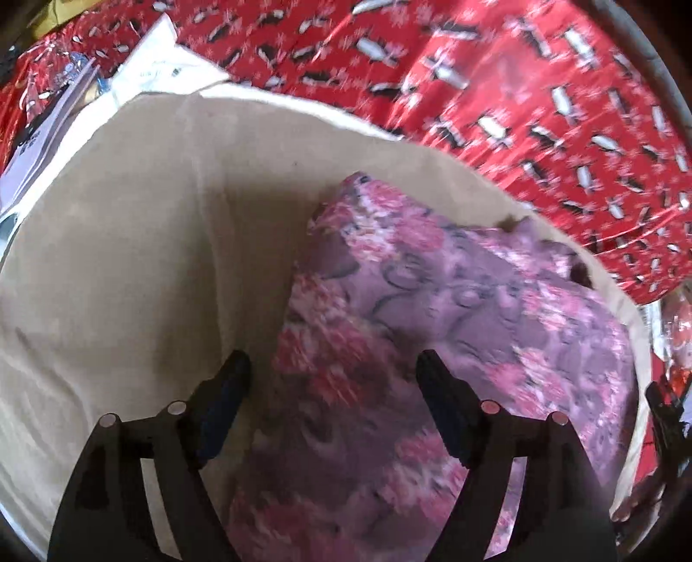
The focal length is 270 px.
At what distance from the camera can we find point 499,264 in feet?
0.511

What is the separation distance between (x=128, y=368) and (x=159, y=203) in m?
0.103

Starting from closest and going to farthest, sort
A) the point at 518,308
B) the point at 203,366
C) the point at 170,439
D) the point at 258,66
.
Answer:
the point at 170,439 → the point at 203,366 → the point at 518,308 → the point at 258,66

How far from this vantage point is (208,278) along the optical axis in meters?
0.128

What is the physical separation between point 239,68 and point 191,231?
0.297m

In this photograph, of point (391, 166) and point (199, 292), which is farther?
point (391, 166)

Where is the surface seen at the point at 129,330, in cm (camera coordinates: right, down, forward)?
(-11.0, 2.6, 11.0)

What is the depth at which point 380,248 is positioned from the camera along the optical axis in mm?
129

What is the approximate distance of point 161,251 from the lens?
0.129 meters

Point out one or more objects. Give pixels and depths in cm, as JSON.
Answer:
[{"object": "round beige cushion", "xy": [129, 259], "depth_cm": 12.4}]

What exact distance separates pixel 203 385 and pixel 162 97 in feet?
0.916

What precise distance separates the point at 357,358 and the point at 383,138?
0.578 feet

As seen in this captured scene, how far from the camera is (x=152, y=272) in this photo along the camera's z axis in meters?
0.124

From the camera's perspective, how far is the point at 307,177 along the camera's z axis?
0.542ft

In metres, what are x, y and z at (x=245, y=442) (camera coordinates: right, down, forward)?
(-0.042, 0.075, 0.104)

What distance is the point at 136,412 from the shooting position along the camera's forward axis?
0.096 m

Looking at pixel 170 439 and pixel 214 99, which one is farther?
pixel 214 99

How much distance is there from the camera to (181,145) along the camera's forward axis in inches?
6.25
